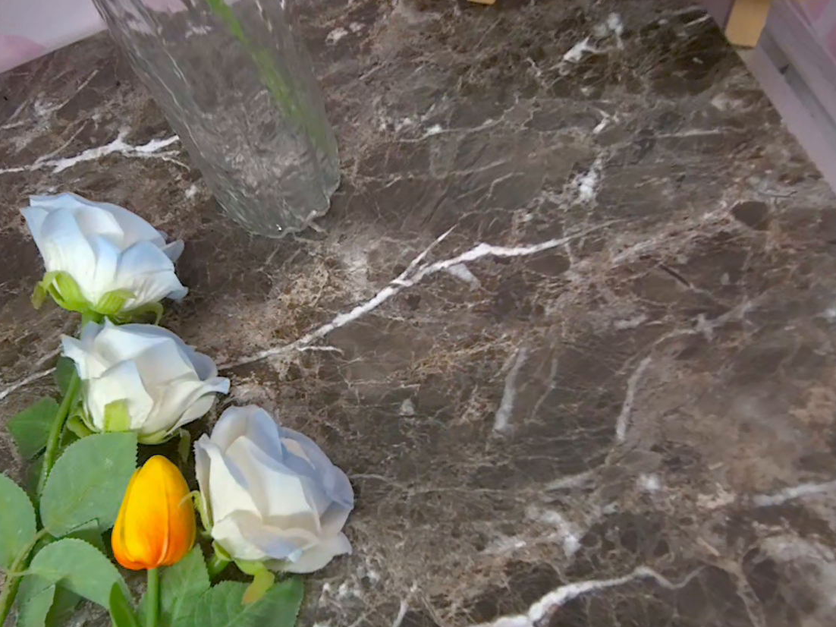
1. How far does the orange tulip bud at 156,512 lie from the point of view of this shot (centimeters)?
Approximately 22 cm.
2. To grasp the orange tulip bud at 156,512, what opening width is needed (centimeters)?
That'd be about 3 cm.
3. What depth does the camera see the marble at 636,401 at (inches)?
That's 9 in.
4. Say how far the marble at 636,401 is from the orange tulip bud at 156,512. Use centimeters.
Looks like 22 cm.
